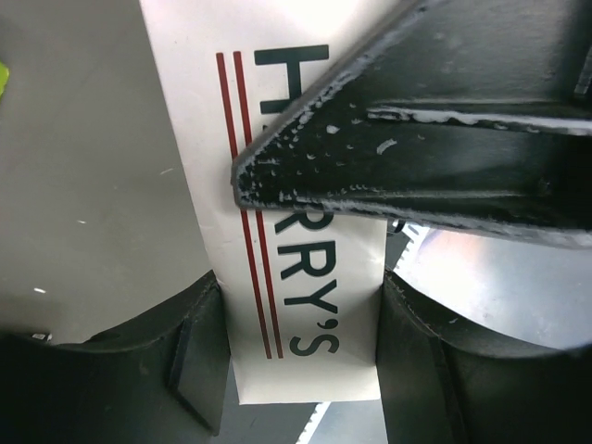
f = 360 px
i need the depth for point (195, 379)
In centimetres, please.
9.1 cm
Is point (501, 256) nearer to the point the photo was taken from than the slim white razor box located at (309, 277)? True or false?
false
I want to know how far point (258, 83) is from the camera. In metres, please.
0.087 m
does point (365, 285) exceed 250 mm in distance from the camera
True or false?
false
